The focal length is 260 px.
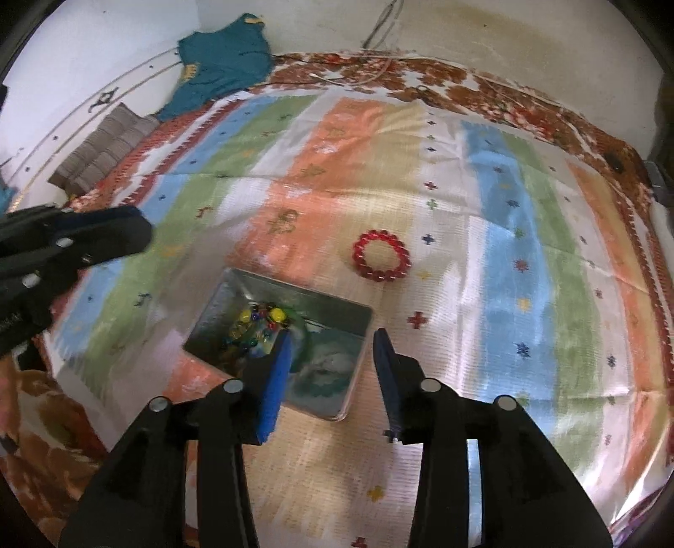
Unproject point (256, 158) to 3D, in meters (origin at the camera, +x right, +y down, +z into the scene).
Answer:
(-0.143, -0.211, 0.416)

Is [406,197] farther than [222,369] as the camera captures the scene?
Yes

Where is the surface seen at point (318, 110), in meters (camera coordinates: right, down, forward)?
(-0.042, -0.382, 0.511)

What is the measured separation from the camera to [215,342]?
22.3 centimetres

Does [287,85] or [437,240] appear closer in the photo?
[437,240]

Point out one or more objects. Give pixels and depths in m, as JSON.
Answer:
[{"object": "tin", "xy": [337, 314], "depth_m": 0.224}]

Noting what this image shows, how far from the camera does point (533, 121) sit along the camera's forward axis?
51.7 centimetres

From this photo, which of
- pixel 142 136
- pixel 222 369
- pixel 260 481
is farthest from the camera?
pixel 142 136

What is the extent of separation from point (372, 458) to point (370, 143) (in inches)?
18.59

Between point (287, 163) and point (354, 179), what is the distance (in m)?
0.126

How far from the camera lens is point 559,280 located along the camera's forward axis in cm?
26.8

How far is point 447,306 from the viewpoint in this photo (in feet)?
0.849

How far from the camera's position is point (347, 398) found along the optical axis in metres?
0.162

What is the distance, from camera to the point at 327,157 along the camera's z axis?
0.413 metres

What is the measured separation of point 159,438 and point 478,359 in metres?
0.268

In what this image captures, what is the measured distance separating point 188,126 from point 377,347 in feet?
2.547

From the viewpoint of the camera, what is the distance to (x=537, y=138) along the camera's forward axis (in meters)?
0.492

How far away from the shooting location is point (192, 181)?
1.295ft
